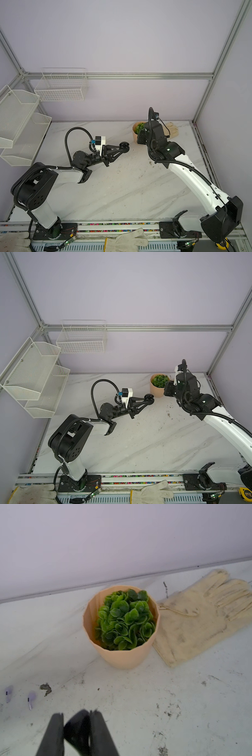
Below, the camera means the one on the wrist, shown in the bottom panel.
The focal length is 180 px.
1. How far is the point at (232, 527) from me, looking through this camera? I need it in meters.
It's about 0.487 m away.
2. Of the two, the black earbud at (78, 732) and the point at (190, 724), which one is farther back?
It would be the point at (190, 724).
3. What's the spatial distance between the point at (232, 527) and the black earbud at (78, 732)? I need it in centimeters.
I'd say 54.1 cm.
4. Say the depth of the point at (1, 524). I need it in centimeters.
Roughly 36.6 cm from the viewpoint.
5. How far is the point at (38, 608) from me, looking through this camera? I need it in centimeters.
It's 52.2 cm away.
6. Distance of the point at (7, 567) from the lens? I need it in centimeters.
About 46.6 cm.
